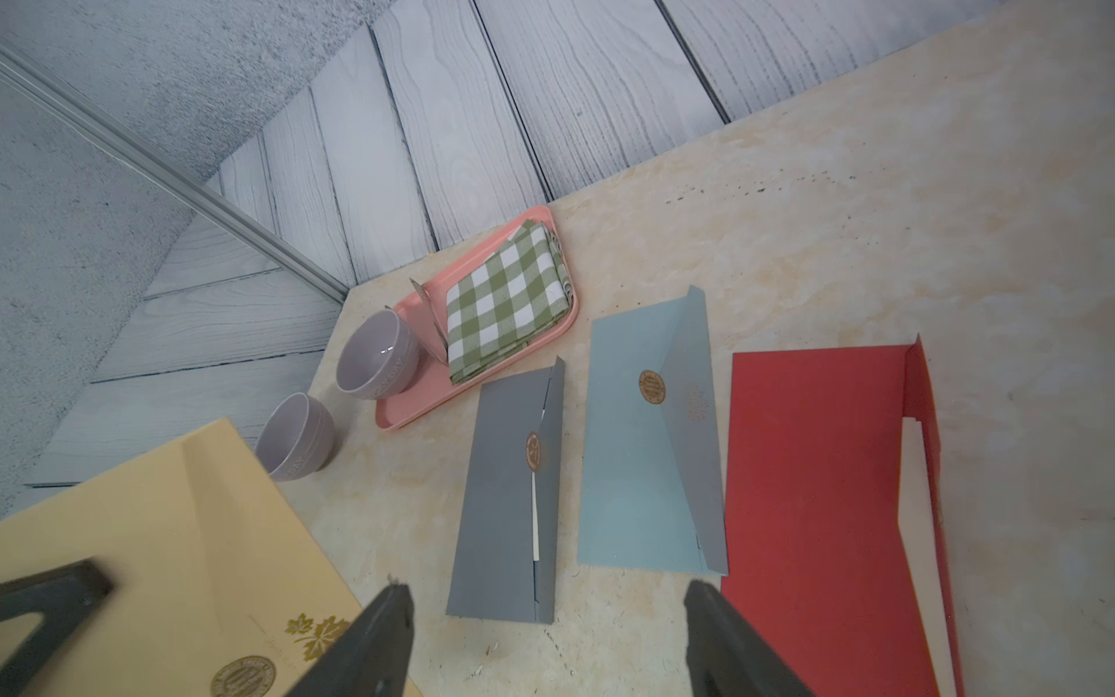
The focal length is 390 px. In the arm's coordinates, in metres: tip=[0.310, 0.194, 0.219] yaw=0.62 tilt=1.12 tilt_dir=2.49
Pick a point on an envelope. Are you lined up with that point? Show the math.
Envelope: pixel (652, 492)
Where the gripper would land if lowered straight down: (720, 623)
Error right in the picture ≈ -0.032 m
Error up in the picture ≈ 0.081 m
Picture right, in the arm's axes = (cos(yaw), sin(yaw)) = (cos(0.62), sin(0.62)) = (0.814, 0.581)
Picture up, in the arm's axes = (-sin(yaw), cos(yaw)) = (-0.581, 0.814)
Move = error right · picture right + error up · picture up = -0.032 · (0.814, 0.581) + 0.081 · (-0.581, 0.814) = (-0.073, 0.047) m
Target = tip + move = (0.310, 0.194) + (-0.073, 0.047) = (0.237, 0.241) m
Length of the move = √((-0.073)² + 0.047²) = 0.087 m
Lined up (within 0.02 m)? 0.087 ≥ 0.02, so no
